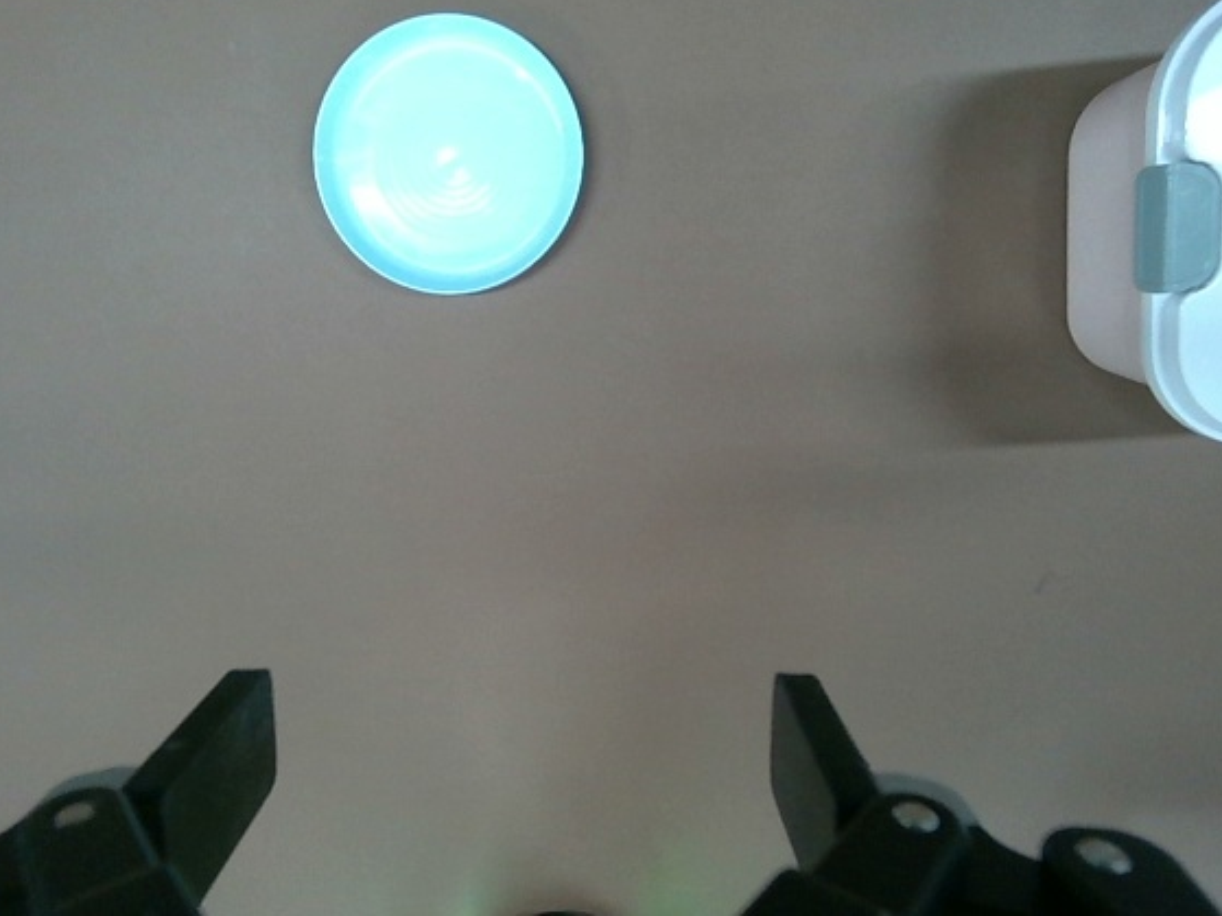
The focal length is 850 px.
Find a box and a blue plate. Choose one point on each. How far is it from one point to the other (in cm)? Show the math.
Box: at (1183, 228), depth ≈ 42.7 cm
Blue plate: at (449, 154), depth ≈ 58.4 cm
Offset in the image plane ≈ 40.5 cm
Depth offset = 58.4 − 42.7 = 15.7 cm
Total distance = √(offset in the image plane² + depth offset²) = √(40.5² + 15.7²) = 43.4 cm
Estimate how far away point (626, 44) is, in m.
0.574
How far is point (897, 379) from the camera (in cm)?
60.3
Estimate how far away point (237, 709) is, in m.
0.134
